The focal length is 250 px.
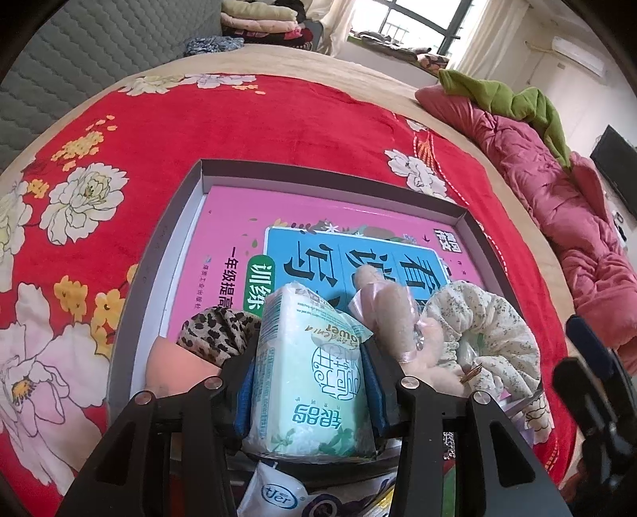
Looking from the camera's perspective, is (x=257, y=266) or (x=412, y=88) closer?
(x=257, y=266)

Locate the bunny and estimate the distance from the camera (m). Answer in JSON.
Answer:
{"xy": [394, 318], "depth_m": 0.115}

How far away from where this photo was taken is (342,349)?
0.10 m

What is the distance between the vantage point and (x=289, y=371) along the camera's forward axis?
0.08m

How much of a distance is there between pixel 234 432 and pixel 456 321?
0.493 feet

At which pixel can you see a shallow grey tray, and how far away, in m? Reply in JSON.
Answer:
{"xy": [179, 223], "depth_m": 0.163}

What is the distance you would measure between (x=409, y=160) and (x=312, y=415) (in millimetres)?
380

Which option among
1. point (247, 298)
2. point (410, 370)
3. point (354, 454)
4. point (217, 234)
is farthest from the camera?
point (217, 234)

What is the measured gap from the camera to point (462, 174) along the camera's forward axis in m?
0.39

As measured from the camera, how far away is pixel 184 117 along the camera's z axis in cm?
25.1

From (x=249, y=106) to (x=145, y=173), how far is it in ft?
0.66

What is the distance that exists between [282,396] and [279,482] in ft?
0.12

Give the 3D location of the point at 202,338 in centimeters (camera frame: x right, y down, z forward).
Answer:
(-5.6, 3.3, 11.1)

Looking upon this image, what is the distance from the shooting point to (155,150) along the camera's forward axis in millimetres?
205

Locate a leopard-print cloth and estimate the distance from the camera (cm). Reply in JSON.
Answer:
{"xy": [215, 334], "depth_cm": 11.4}

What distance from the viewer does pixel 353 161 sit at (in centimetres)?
28.3

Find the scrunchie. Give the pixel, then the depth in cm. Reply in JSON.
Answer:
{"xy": [486, 338], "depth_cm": 13.8}

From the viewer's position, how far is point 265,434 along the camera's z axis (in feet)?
0.20

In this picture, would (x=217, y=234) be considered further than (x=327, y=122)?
No

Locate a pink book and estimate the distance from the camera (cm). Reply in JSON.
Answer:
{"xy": [279, 247], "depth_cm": 18.5}

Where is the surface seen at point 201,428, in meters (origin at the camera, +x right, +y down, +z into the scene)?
(-0.032, 0.044, 0.054)

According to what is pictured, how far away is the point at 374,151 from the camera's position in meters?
0.31
